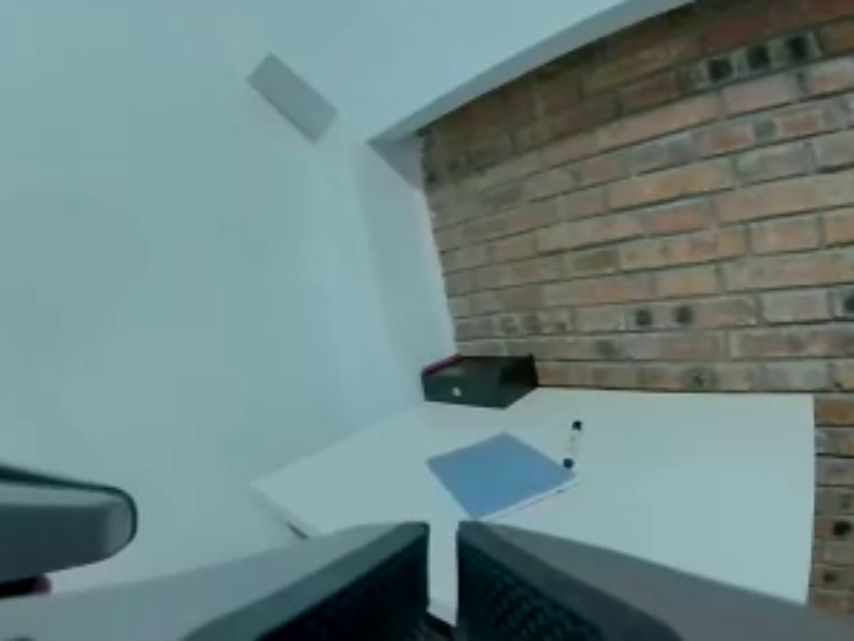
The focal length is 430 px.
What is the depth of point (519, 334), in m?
0.992
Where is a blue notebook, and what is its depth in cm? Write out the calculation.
Pixel: (493, 474)
Opposite edges: (446, 492), (549, 457)
Size in the image = sqrt((549 - 446)**2 + (492 - 457)**2) = 109 px
Actual size ~ 16.0 cm
Distance from the camera = focal length * actual size / size in the image = 430 * 16.0 / 109 = 63.1 cm
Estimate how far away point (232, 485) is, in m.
0.850
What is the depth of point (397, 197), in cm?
105.5
